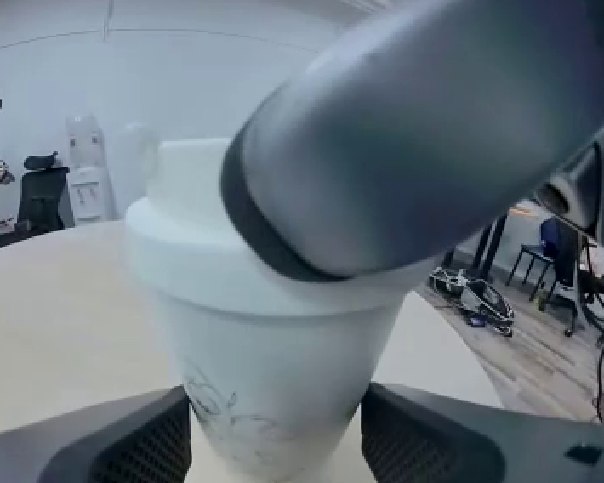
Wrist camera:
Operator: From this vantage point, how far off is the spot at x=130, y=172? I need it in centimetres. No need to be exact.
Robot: The spot at x=130, y=172 sits about 210 cm away.
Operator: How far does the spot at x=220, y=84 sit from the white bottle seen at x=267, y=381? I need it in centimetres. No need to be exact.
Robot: approx 286 cm
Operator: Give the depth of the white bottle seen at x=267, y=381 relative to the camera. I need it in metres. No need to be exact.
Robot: 0.05 m, roughly.
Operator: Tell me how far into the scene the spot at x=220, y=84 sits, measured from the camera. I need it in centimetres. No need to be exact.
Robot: The depth is 229 cm.
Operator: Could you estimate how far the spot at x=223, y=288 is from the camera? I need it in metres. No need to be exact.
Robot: 0.04 m or so.
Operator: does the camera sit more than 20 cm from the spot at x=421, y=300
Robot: Yes
